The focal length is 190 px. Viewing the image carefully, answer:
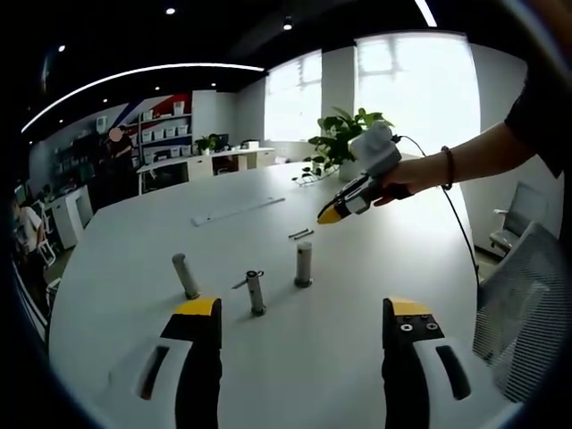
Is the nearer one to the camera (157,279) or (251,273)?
(251,273)

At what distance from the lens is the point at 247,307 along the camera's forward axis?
21.8 centimetres

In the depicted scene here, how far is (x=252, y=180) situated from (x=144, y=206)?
0.517 metres

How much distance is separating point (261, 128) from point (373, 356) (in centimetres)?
500.5

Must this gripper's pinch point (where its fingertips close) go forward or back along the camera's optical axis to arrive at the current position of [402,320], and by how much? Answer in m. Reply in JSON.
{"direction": "back", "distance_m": 0.042}

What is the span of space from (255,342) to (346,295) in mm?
137

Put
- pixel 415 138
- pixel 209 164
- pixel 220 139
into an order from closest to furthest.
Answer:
1. pixel 415 138
2. pixel 209 164
3. pixel 220 139

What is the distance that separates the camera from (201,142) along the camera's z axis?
9.794 ft

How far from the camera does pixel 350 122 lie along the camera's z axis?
2.599 ft

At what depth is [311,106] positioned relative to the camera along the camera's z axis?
10.387 ft

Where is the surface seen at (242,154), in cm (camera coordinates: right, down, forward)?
(-109.4, -126.7, 350.5)

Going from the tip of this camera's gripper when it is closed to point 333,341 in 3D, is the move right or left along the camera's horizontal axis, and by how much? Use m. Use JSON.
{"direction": "right", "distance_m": 0.036}

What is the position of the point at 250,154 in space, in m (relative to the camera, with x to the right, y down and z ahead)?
(-0.918, -1.246, 3.476)

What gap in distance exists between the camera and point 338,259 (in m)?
0.319

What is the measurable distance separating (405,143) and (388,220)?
2.186m

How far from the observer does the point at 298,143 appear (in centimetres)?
363.9

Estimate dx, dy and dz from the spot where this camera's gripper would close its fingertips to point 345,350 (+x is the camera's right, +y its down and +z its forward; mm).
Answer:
(48, 84, 46)

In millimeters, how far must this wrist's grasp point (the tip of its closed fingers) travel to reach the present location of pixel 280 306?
124

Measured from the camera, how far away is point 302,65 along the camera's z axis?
2970 mm

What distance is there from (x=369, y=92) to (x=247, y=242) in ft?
9.364

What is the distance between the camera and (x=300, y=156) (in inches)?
145.24

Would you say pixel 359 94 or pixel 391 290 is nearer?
pixel 391 290

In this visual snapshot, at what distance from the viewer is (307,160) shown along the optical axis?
0.906m

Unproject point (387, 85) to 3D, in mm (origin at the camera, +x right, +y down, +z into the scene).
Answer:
(1248, -1845, 1935)

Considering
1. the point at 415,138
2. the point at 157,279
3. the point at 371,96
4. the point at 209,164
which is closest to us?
the point at 157,279

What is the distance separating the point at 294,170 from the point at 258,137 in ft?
13.211

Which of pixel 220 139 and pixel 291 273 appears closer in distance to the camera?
pixel 291 273
